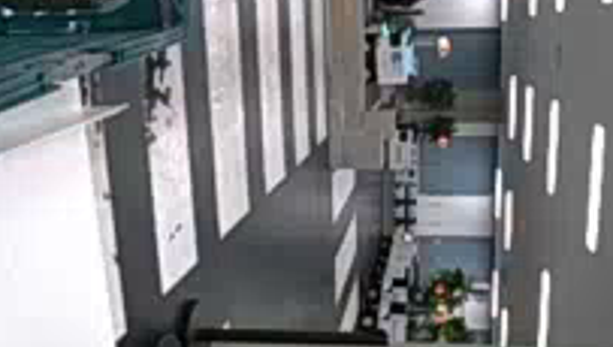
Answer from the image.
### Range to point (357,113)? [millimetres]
7395 millimetres

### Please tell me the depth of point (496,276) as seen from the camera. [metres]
12.484 metres

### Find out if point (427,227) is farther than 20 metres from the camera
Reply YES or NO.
NO

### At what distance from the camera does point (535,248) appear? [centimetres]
927.3 centimetres

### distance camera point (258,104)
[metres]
4.082 metres

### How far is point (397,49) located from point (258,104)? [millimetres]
5557 millimetres

